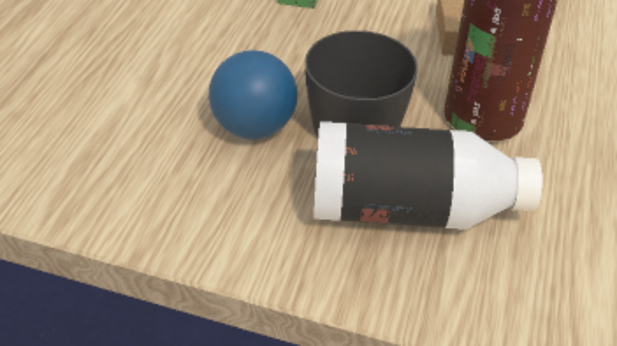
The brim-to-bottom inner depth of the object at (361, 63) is 0.049 metres.
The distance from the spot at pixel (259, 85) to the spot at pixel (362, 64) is 0.088 metres.
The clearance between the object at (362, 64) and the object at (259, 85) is 0.006 metres.
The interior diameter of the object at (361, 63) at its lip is 0.067 metres.
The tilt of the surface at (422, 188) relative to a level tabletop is 58 deg.
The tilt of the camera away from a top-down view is 44 deg.
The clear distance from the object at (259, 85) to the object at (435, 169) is 0.028 metres.
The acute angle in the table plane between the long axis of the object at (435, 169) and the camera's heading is 88 deg.
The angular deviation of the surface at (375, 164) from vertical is 56 deg.
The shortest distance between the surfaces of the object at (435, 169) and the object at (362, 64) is 0.010 metres.
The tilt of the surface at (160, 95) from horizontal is 0 deg.
